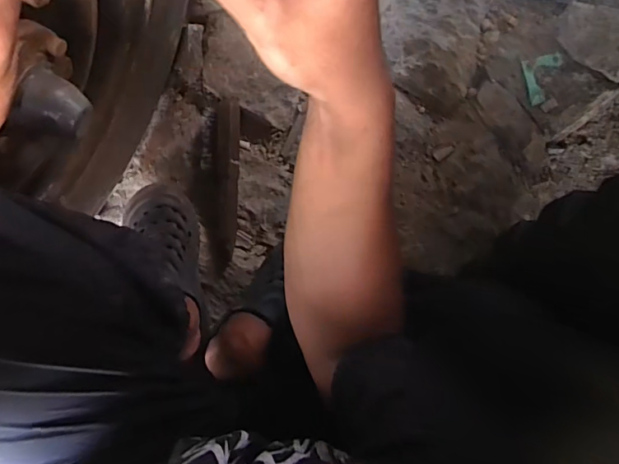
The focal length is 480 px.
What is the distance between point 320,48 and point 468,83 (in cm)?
61.1

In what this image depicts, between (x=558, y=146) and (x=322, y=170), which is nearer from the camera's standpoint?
(x=322, y=170)

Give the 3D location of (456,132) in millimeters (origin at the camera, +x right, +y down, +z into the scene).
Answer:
(233, -157, 758)

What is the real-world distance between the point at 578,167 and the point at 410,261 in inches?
11.94

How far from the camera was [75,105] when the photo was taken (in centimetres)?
40.1

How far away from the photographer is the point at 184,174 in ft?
2.447

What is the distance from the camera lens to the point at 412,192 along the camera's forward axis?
0.760m

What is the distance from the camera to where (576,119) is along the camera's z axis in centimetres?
74.0

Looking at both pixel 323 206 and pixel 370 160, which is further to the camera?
pixel 323 206

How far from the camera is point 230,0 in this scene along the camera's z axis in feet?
0.683

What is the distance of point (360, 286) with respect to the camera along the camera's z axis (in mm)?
355

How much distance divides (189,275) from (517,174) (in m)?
0.526

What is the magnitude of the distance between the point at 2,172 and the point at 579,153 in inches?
31.20

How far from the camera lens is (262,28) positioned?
0.700 feet

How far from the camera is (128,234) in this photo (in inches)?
23.59

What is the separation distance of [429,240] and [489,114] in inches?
8.69

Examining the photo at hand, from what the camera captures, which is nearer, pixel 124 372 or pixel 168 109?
pixel 124 372

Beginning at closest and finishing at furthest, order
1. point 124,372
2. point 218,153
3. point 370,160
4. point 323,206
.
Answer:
1. point 370,160
2. point 323,206
3. point 124,372
4. point 218,153

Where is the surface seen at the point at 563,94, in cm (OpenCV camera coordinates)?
(38.5, -20.9, 72.5)

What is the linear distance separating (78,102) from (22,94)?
0.041m

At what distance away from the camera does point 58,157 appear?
0.565 metres

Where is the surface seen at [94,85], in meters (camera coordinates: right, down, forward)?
(-0.256, -0.175, 0.568)

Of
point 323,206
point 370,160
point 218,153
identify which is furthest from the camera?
point 218,153
